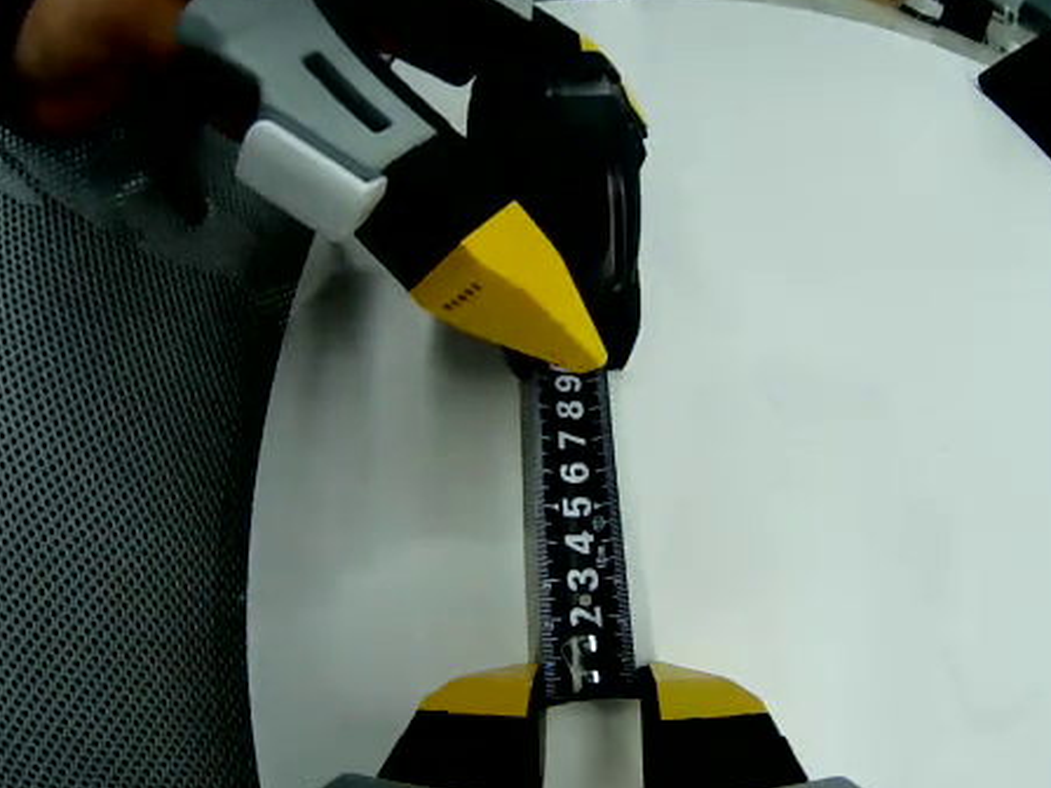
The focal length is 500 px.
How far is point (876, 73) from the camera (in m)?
0.27
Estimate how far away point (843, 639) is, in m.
0.12
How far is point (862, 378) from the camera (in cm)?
15.7
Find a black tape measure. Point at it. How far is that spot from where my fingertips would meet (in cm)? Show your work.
Where the fingertips would meet: at (595, 661), depth ≈ 12.5 cm
Black tape measure: at (578, 573), depth ≈ 12.3 cm
Ahead = object depth - fingertip depth = 12.3 - 12.5 = -0.2 cm
Right of the fingertips ≈ -0.5 cm
Down from the fingertips ≈ -2.6 cm
Total distance = sqrt(ahead^2 + right^2 + down^2) = sqrt((-0.2)^2 + (-0.5)^2 + (-2.6)^2) = 2.7 cm
